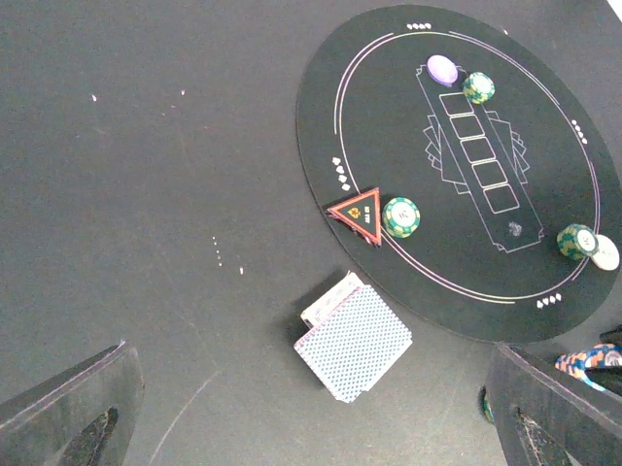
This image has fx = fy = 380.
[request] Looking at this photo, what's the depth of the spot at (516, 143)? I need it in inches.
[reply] 20.5 in
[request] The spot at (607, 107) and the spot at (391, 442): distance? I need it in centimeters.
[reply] 62.9 cm
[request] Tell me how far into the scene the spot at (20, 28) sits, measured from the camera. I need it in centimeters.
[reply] 38.1 cm
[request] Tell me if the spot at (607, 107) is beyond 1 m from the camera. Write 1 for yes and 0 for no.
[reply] 0
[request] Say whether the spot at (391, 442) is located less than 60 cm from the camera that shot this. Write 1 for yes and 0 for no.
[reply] 1
